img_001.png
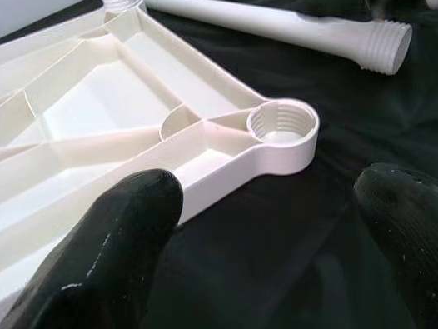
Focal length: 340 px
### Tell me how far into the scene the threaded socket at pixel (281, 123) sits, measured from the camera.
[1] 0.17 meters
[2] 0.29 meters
2

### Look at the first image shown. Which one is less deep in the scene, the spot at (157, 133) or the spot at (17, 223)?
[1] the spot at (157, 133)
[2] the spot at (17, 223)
2

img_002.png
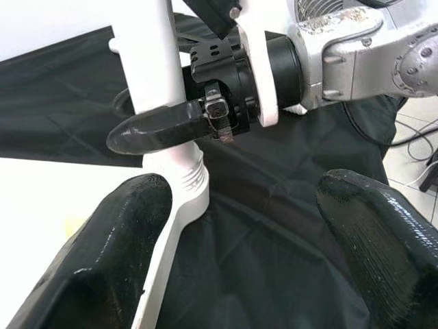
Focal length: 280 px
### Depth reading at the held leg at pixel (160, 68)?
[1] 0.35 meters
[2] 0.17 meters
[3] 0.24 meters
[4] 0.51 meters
2

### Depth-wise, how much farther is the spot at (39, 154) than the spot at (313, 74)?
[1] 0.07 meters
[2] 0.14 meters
2

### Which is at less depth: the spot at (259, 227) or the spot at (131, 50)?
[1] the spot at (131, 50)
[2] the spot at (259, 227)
1

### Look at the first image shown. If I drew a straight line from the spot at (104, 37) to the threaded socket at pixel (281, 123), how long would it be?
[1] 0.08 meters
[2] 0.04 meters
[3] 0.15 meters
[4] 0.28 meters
4

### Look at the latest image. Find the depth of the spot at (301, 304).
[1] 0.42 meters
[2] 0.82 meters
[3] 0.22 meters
3

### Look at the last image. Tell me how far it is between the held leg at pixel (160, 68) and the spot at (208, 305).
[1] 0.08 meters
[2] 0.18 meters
2

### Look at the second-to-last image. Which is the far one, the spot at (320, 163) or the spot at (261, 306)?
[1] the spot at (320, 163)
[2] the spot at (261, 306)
1

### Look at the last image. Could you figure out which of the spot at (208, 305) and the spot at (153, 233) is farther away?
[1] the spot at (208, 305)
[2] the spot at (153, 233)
1

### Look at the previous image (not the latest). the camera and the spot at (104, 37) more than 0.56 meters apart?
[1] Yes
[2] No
2

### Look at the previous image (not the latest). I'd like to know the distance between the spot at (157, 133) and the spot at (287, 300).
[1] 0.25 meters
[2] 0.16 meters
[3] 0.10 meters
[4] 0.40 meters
2

